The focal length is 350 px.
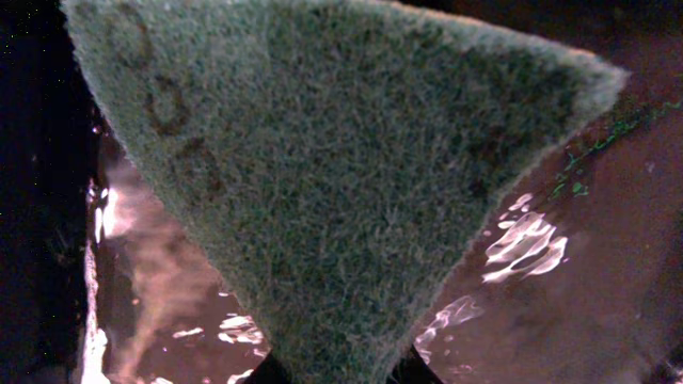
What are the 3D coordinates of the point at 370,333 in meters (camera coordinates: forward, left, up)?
(0.069, -0.005, -0.028)

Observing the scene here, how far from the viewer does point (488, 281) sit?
0.10 metres

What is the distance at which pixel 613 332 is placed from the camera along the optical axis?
10.6 centimetres

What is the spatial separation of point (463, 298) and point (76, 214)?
0.341 feet

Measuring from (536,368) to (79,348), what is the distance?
5.51 inches

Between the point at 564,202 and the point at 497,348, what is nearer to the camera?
the point at 564,202

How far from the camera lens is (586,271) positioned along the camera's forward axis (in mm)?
98

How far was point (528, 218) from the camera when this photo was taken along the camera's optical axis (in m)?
0.09

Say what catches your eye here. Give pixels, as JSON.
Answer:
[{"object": "sponge", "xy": [342, 172]}]

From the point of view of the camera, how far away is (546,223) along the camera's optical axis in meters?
0.09

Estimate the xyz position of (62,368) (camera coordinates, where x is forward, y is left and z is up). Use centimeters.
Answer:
(9.3, 7.6, -4.7)

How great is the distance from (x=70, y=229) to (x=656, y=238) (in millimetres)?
149

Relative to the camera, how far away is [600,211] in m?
0.09

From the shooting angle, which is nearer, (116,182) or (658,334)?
(116,182)

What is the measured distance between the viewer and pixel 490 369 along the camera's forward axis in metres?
0.12

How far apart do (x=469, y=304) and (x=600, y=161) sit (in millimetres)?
52

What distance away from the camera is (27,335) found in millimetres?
79
